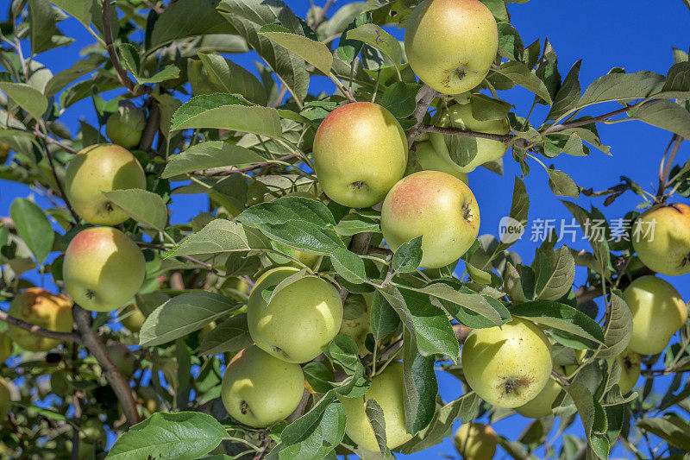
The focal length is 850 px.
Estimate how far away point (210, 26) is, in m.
0.859
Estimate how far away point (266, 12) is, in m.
0.676
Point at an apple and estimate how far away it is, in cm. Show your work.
Pixel: (359, 154)
Opposite edges: (349, 206), (368, 102)
Apparent size = sqrt((368 - 349)**2 + (206 - 102)**2) = 106 px
Physical size ~ 7.4 cm
Distance from the camera = focal length * physical size / apparent size = 850 * 7.4 / 106 = 59.3 cm
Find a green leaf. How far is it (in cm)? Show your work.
Pixel: (170, 437)
Opposite edges: (112, 446), (224, 429)
Apparent size = sqrt((224 - 112)**2 + (446 - 429)**2) = 113 px
Physical size ~ 8.2 cm
Distance from the camera = focal length * physical size / apparent size = 850 * 8.2 / 113 = 61.7 cm
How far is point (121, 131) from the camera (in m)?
0.918
